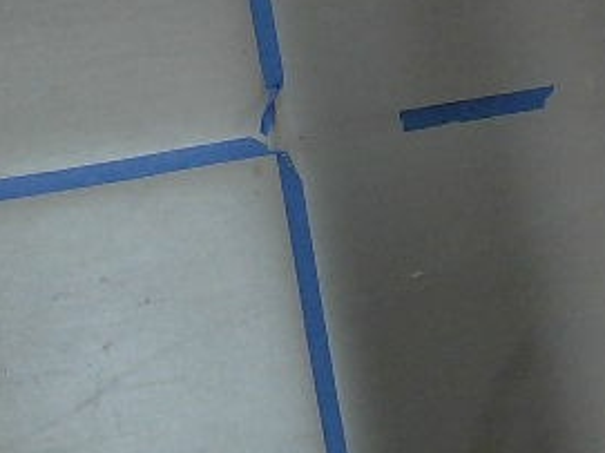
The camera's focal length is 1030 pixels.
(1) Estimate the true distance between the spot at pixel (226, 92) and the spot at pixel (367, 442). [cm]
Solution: About 18.7 cm
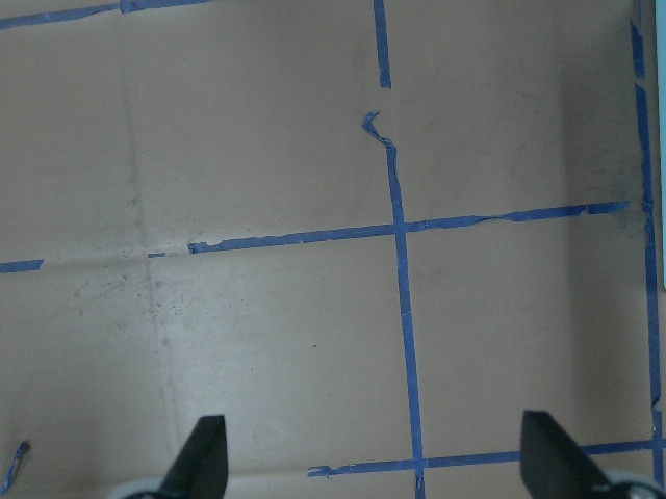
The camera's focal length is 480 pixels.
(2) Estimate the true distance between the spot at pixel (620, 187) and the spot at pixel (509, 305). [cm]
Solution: About 15.4 cm
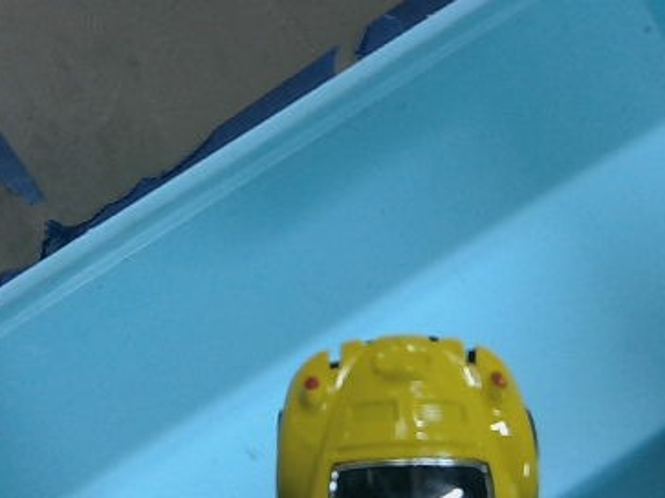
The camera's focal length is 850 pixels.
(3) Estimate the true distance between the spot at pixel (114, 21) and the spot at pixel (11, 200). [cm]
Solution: About 7.0 cm
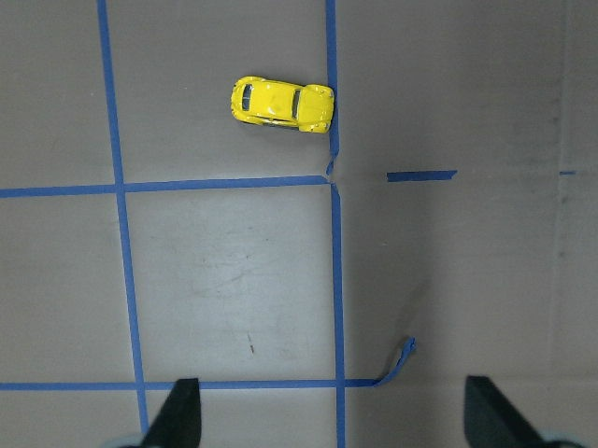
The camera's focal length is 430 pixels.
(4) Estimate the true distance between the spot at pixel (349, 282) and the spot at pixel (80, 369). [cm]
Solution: About 34.6 cm
